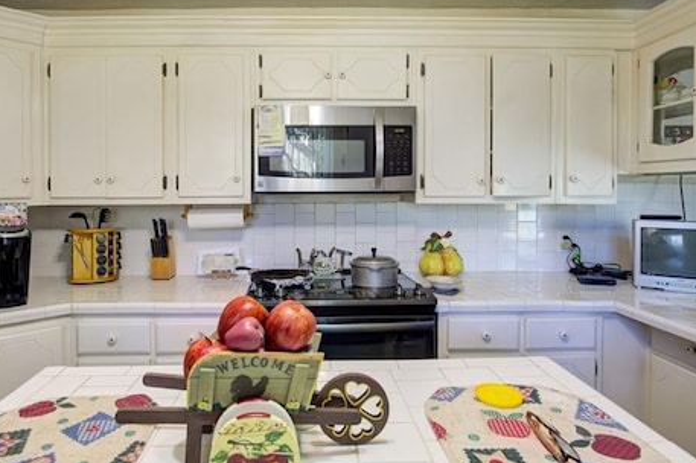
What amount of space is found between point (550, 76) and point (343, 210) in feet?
4.35

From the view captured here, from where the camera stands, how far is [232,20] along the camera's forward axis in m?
2.11

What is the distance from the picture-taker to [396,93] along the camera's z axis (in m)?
2.26

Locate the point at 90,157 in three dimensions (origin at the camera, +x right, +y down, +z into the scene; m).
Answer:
(-1.34, -0.38, 2.10)

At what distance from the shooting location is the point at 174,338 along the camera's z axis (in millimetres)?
1936

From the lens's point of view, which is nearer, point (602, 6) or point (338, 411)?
point (338, 411)

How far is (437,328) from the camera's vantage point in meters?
2.06

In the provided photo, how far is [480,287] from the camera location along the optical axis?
2.33 m

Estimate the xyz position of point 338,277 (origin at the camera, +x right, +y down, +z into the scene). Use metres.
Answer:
(-0.06, 0.24, 2.31)

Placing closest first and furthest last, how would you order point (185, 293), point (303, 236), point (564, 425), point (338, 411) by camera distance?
point (338, 411) → point (564, 425) → point (185, 293) → point (303, 236)

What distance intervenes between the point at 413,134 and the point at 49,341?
6.44ft

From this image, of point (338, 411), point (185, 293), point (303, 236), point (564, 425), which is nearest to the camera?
point (338, 411)

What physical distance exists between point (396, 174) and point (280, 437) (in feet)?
5.47

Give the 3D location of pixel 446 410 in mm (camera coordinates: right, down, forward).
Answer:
(217, 400, 1024)

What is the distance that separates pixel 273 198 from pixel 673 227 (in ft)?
6.49

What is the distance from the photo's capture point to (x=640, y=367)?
2.10 m

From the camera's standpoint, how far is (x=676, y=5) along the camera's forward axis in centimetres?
209

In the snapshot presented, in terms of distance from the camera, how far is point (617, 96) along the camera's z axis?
240 centimetres

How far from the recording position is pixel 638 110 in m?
2.36

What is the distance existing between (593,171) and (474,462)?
206 cm

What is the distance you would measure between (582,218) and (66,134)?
297cm

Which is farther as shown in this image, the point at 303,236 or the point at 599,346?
the point at 303,236
